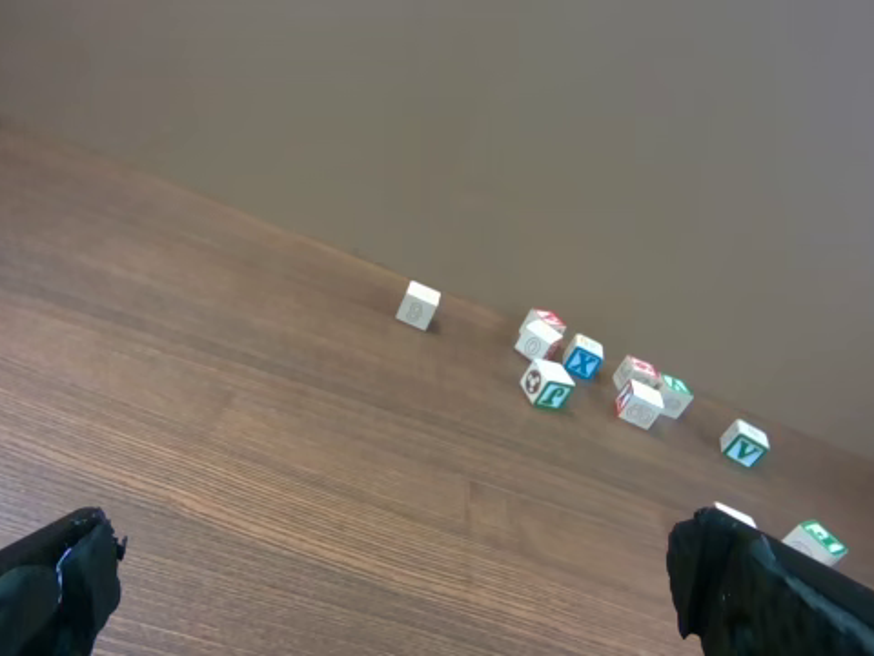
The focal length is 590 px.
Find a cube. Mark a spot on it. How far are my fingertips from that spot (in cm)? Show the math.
Where the fingertips would meet: pixel (399, 539), depth ≈ 9.5 cm
Cube: pixel (545, 383), depth ≈ 49.9 cm
Ahead = object depth − fingertip depth = 49.9 − 9.5 = 40.4 cm
Right of the fingertips ≈ 11.9 cm
Down from the fingertips ≈ 1.1 cm
Total distance = √(ahead² + right² + down²) = √(40.4² + 11.9² + 1.1²) = 42.1 cm
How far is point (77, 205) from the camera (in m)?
0.497
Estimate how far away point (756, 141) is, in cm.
54.5
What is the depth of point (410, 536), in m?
0.335
